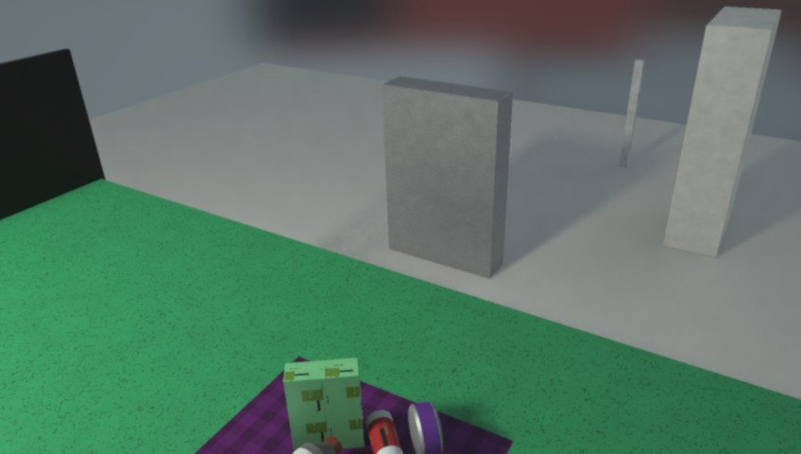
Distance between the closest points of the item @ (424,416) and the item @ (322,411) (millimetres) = 73 millimeters
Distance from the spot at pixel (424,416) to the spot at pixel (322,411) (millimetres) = 155 millimeters
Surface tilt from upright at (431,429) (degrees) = 47°
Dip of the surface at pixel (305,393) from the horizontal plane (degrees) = 90°
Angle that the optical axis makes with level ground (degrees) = 28°
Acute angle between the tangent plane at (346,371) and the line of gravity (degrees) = 89°
